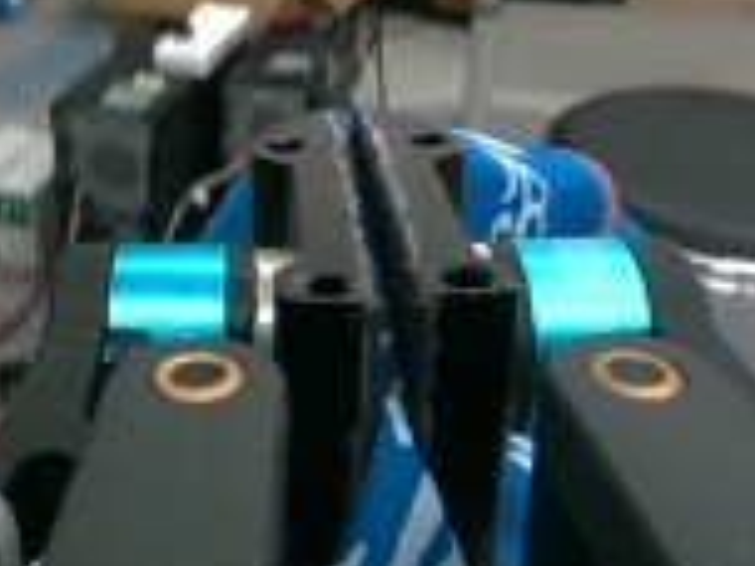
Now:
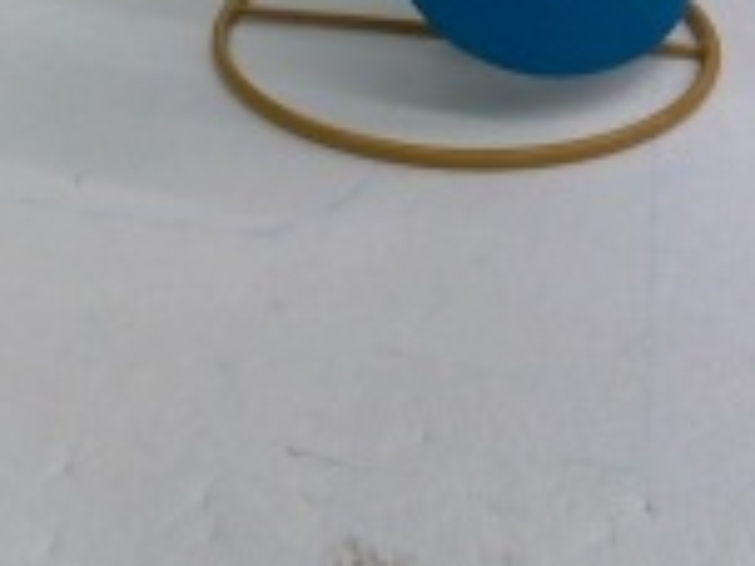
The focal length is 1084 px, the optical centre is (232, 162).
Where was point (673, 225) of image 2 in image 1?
out of view
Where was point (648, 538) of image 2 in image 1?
out of view
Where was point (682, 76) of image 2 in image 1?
out of view
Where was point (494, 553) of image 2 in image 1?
out of view
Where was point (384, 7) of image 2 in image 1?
out of view
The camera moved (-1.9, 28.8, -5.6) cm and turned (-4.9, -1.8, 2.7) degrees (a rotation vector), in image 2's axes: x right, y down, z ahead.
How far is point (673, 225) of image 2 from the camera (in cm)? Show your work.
In image 1: out of view, so can't triangulate
Depth by eye: about 26.3 cm
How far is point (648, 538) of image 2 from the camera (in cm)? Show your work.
In image 1: out of view, so can't triangulate
Depth by eye: about 18.8 cm
